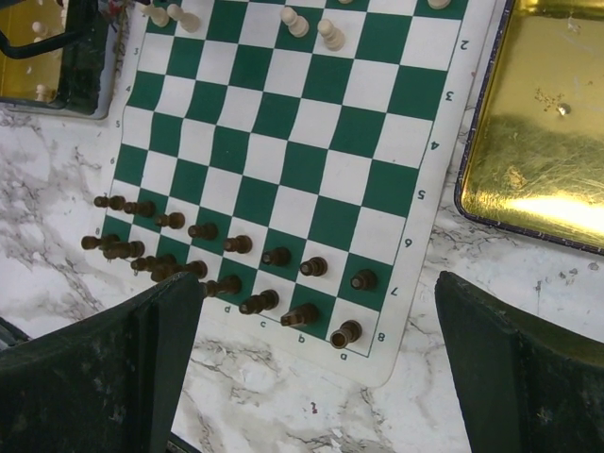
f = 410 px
The chessboard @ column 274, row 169 is positioned to the gripper's left.
Right now, the gold tray @ column 599, row 178 is 214 millimeters from the gripper tips.
Centering the tool tip on the small cream wooden pawn @ column 332, row 35 calls for a sideways translation of 7 millimeters right.
